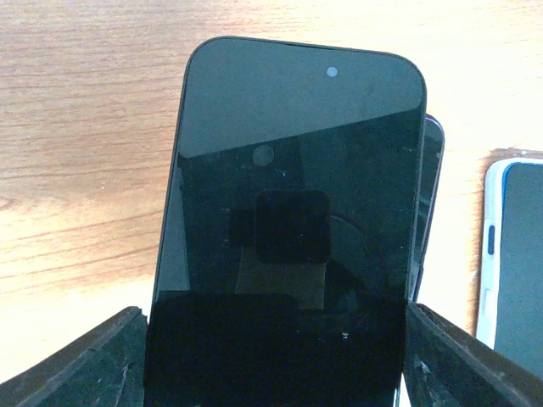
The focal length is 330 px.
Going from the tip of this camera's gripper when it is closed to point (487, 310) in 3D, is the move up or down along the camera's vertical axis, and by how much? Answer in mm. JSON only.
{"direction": "down", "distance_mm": 34}

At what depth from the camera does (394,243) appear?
0.090 m

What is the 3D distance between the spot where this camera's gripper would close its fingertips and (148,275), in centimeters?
9.9

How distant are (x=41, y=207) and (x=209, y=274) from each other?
117 mm

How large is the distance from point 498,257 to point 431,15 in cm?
15.8

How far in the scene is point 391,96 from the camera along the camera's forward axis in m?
0.093

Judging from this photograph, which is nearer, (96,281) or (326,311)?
(326,311)

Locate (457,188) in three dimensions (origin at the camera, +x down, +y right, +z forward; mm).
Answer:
(-10, 123, 215)

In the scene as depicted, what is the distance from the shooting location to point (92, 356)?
6.7 centimetres

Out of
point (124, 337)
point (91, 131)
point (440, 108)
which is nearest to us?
point (124, 337)

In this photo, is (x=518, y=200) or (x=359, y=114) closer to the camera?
(x=359, y=114)

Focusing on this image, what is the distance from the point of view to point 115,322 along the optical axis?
7.9cm

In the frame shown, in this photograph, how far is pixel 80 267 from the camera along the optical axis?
16.3 cm

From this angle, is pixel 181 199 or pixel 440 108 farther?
pixel 440 108

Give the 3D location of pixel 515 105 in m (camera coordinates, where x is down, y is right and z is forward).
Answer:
(-0.067, 0.167, 0.223)

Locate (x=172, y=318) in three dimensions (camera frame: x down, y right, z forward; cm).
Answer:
(3.0, -2.5, 8.7)

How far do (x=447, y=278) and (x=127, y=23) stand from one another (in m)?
0.239

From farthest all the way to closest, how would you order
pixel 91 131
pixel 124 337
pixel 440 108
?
pixel 440 108 → pixel 91 131 → pixel 124 337

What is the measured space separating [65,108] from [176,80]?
0.178 ft

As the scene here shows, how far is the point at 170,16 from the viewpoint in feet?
0.549

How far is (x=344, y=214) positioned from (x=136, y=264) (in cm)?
12.2

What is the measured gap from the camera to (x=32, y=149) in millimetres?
155

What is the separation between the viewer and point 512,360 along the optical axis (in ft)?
0.713

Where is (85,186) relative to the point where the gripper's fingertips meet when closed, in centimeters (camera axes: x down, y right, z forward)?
(-4.4, -9.1, 6.7)

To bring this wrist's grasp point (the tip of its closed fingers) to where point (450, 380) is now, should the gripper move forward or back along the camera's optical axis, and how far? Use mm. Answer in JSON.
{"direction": "back", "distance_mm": 26}

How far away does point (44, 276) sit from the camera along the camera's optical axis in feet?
0.522

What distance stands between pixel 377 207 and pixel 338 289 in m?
0.025
